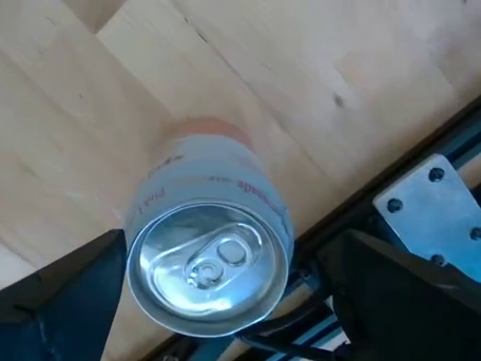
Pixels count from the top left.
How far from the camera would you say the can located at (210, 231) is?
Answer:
4.7 inches
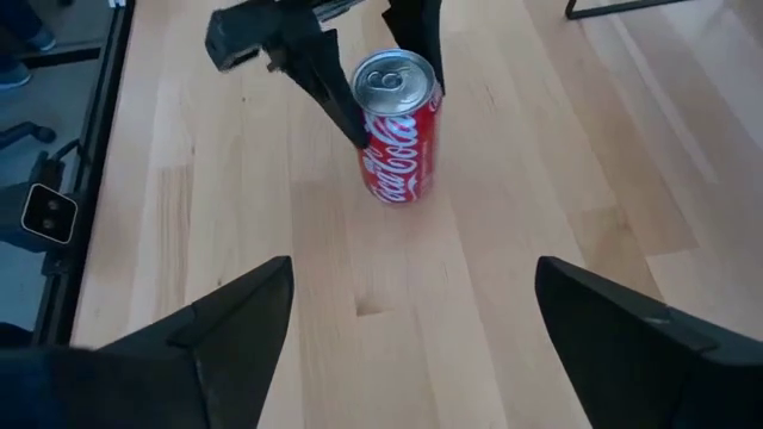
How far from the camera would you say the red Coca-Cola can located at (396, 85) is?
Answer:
9.7 inches
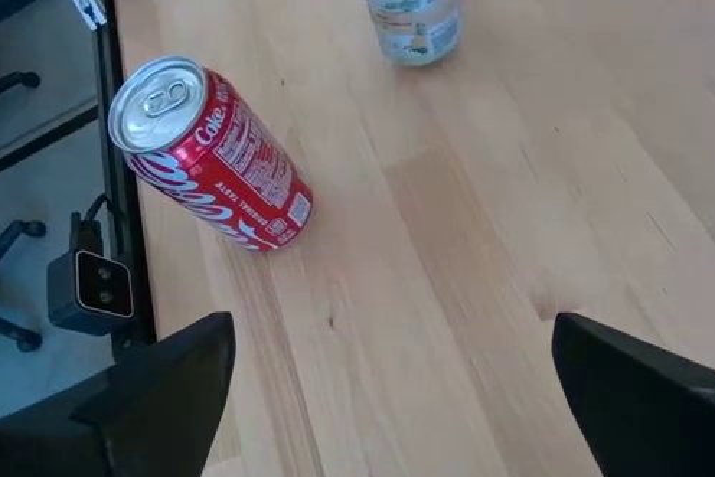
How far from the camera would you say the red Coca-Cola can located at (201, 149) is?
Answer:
8.6 inches
